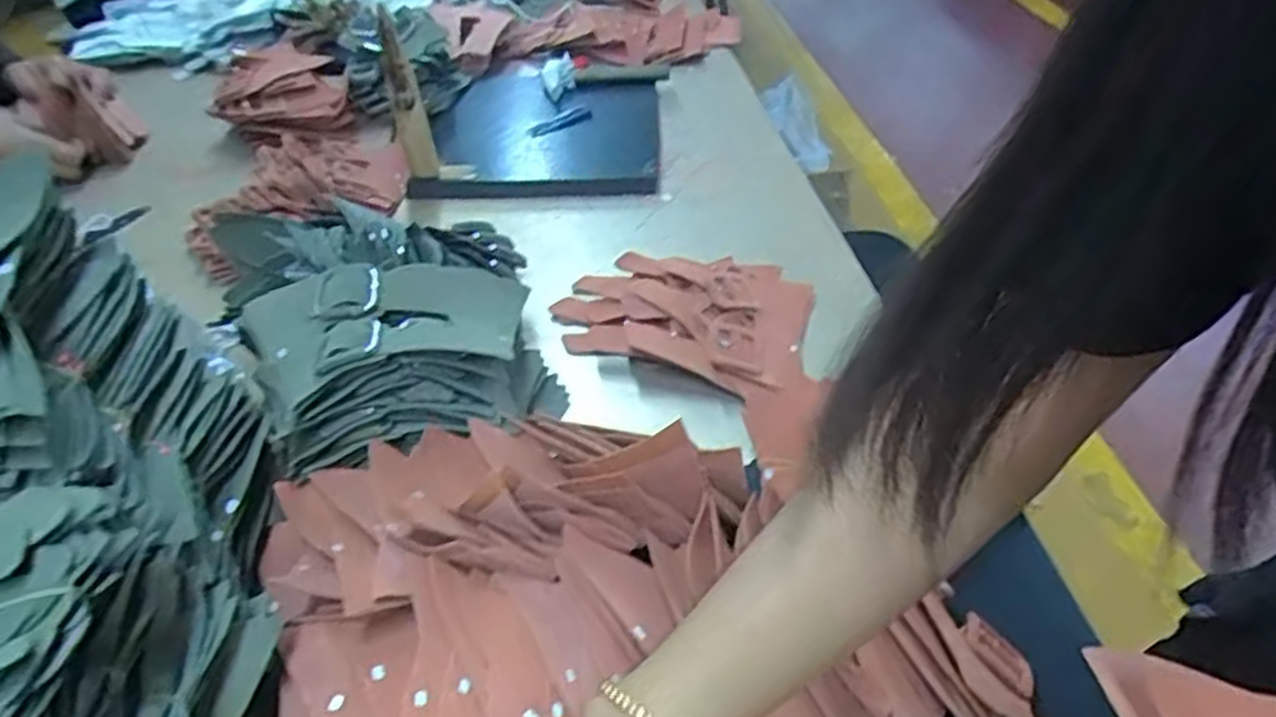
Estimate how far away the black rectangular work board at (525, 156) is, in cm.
112.3
